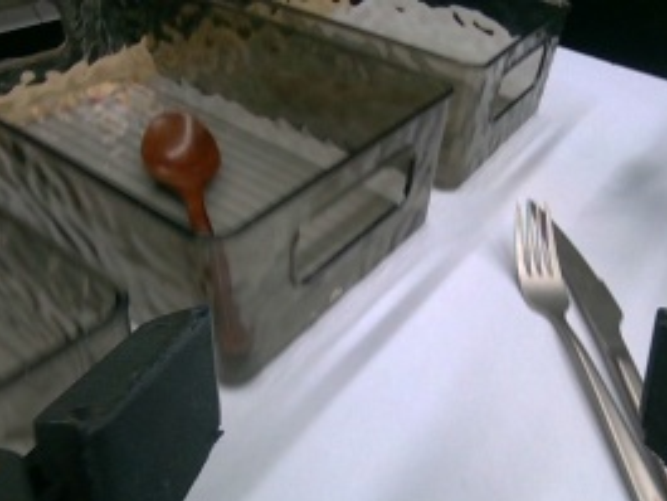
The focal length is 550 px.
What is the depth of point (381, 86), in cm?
27.5
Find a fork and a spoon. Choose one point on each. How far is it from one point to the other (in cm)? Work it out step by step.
Fork: at (544, 285), depth ≈ 27.3 cm
Spoon: at (179, 149), depth ≈ 29.3 cm
Difference in the image plane ≈ 20.4 cm
Depth difference = 29.3 − 27.3 = 2.0 cm
Total distance = √(difference in the image plane² + depth difference²) = √(20.4² + 2.0²) = 20.5 cm
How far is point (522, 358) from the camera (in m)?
0.243
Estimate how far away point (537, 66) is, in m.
0.355
